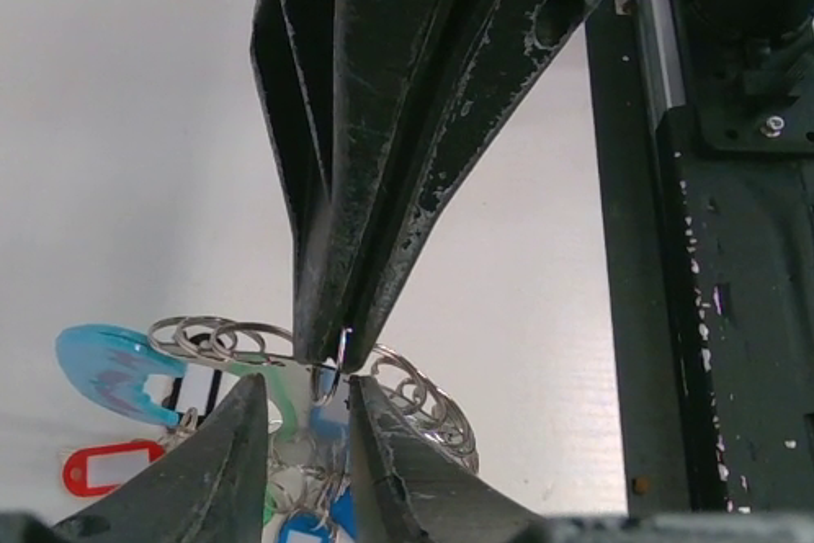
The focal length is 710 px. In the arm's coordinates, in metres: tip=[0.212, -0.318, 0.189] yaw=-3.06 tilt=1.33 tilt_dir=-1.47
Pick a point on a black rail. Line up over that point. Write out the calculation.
Black rail: at (762, 323)
Going straight down, the gripper lands at: (344, 521)
Error right in the picture ~ 0.199 m
Error up in the picture ~ 0.086 m
Picture right, in the arm's axes = (cos(yaw), sin(yaw)) = (cos(-3.06), sin(-3.06)) = (-0.997, -0.082)
Picture up, in the arm's axes = (-sin(yaw), cos(yaw)) = (0.082, -0.997)
Move = error right * picture right + error up * picture up = 0.199 * (-0.997, -0.082) + 0.086 * (0.082, -0.997) = (-0.191, -0.102) m
Goal = tip + move = (0.212, -0.318) + (-0.191, -0.102) = (0.021, -0.420) m
Length of the move = sqrt((-0.191)**2 + (-0.102)**2) = 0.217 m
Lined up to begin with (within 0.02 m)? 0.217 >= 0.02, so no
